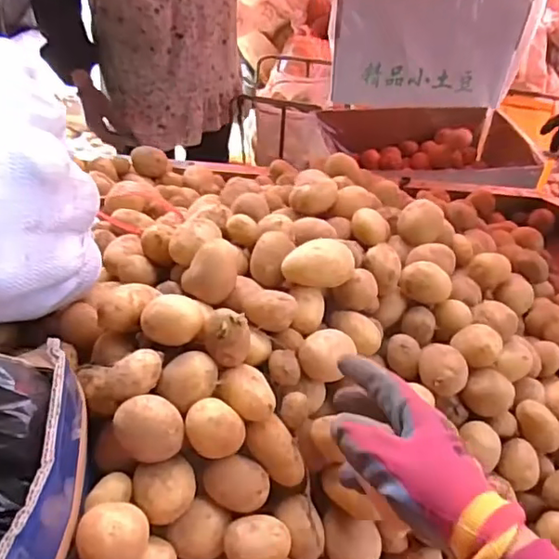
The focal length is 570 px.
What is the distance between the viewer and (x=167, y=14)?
3.905 ft

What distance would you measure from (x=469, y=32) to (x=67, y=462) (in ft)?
3.92

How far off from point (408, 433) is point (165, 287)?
0.27m

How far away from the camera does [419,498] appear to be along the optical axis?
1.109ft

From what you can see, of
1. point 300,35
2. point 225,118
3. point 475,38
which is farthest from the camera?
point 300,35

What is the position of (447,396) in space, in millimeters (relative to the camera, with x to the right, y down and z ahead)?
(162, 114, 546)

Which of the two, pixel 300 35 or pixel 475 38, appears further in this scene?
pixel 300 35

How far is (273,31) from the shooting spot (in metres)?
2.32

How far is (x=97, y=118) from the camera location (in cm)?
127.1

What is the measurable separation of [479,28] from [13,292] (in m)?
1.13

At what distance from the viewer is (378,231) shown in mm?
630

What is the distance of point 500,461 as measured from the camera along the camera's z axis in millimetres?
551

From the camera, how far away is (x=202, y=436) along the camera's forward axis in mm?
425

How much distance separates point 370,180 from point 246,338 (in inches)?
16.09

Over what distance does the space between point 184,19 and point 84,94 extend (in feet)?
0.88

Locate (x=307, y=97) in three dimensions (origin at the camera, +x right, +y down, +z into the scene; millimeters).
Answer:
(80, -516, 1600)

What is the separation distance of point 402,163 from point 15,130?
897mm

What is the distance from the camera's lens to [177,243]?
53.8 centimetres

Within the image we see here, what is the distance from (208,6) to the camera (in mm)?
1242

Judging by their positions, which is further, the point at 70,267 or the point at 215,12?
the point at 215,12

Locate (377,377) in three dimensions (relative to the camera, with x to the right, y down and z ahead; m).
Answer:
(0.071, 0.071, 0.408)

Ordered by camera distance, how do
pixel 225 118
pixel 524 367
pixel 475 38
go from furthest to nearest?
1. pixel 225 118
2. pixel 475 38
3. pixel 524 367

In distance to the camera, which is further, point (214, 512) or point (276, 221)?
point (276, 221)
